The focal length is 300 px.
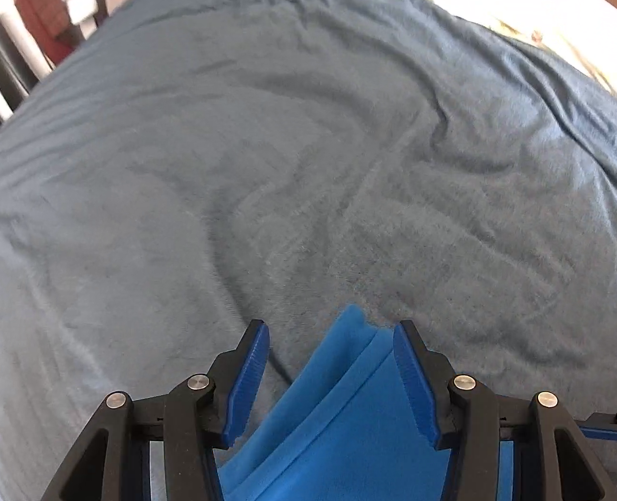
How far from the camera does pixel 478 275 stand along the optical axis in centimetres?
18.9

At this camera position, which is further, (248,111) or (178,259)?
(248,111)

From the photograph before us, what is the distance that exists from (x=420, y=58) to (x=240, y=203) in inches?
11.37

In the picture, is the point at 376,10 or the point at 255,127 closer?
the point at 255,127

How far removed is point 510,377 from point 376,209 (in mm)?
162

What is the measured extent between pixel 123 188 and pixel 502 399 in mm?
339

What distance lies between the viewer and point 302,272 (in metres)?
0.20

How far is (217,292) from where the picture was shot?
0.20 metres

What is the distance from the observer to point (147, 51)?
0.43m

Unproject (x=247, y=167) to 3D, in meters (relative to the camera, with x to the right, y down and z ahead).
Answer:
(-0.055, -0.073, 0.250)

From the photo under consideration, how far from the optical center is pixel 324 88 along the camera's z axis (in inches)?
11.26

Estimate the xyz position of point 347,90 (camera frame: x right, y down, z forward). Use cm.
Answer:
(3.9, -17.1, 27.9)

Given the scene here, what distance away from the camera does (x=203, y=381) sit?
0.08 m

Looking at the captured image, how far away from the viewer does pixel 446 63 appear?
11.44 inches

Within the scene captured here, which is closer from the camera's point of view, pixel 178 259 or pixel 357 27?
pixel 178 259

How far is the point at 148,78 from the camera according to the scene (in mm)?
366

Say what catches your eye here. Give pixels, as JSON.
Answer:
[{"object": "white pillow", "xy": [574, 38]}, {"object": "pants", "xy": [344, 453]}]

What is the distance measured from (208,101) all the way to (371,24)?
26.9 centimetres
